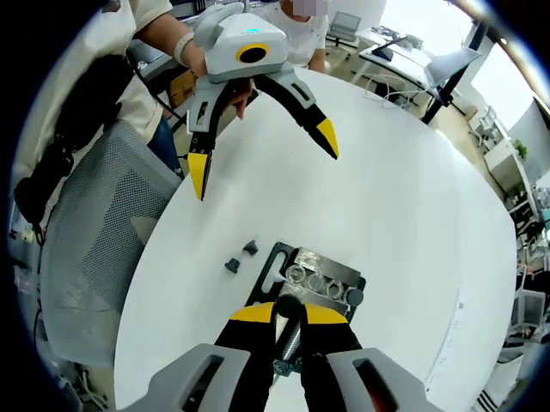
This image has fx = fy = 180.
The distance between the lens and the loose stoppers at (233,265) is 0.217 meters.
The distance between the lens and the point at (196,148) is 0.156 meters.
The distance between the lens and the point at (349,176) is 0.287 meters.
